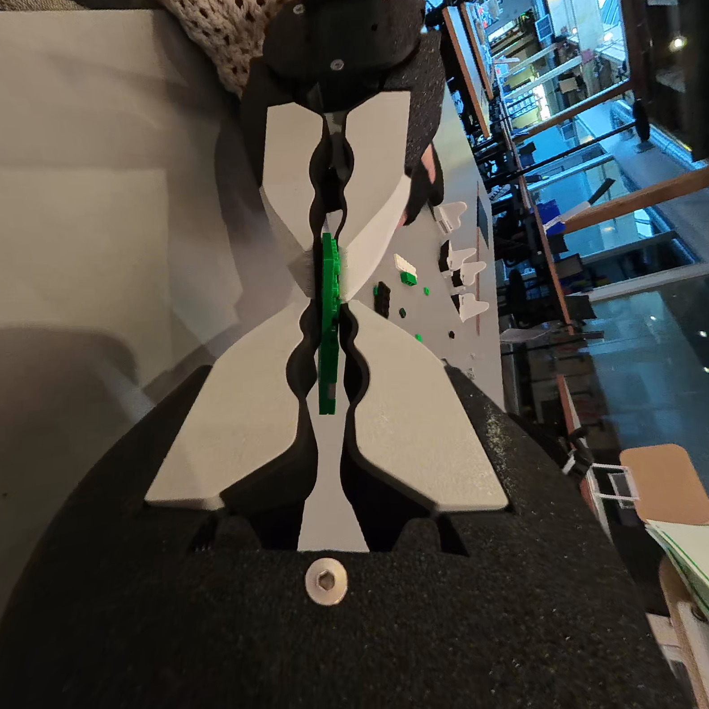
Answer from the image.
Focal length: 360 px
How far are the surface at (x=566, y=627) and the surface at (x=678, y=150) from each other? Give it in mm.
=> 7081 millimeters
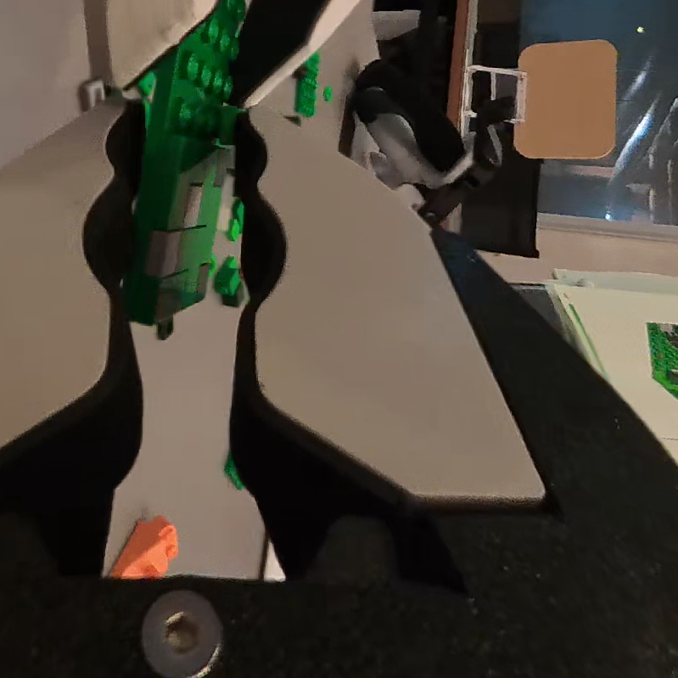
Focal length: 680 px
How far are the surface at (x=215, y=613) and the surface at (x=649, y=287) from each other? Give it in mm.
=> 522 millimeters
